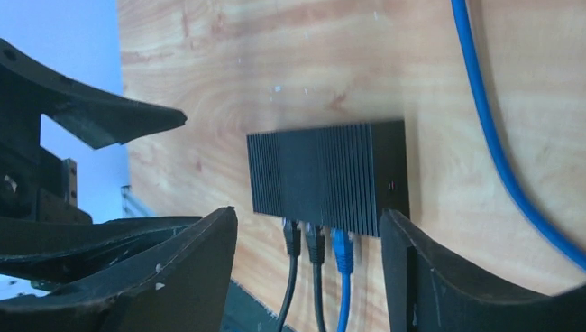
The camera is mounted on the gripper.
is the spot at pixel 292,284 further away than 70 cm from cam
no
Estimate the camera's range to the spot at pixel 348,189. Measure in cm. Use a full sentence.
The spot at pixel 348,189 appears at a camera distance of 23 cm.
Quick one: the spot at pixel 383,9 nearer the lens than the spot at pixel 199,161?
yes
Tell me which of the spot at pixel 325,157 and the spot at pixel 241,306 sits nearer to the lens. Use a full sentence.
Looking at the spot at pixel 325,157 and the spot at pixel 241,306, what sits nearer the lens is the spot at pixel 325,157.
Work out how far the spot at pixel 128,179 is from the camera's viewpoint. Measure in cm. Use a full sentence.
The camera is separated from the spot at pixel 128,179 by 82 cm.
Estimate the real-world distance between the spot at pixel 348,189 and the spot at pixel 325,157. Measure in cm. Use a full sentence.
Going straight from the spot at pixel 348,189 to the spot at pixel 325,157 covers 3 cm.
